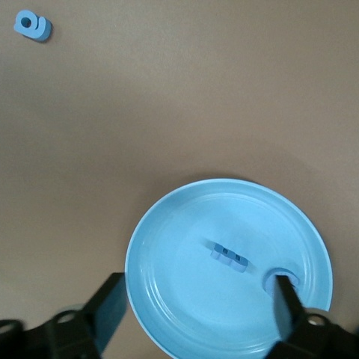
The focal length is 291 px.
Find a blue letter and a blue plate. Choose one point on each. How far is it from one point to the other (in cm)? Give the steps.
Blue letter: at (228, 255), depth ≈ 28.5 cm
Blue plate: at (151, 314), depth ≈ 29.8 cm
Offset across the image ≈ 10.2 cm
Depth offset = 29.8 − 28.5 = 1.3 cm
Distance = √(offset across the image² + depth offset²) = √(10.2² + 1.3²) = 10.3 cm
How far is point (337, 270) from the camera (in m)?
0.283
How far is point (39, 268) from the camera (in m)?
0.328
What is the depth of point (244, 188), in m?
0.266
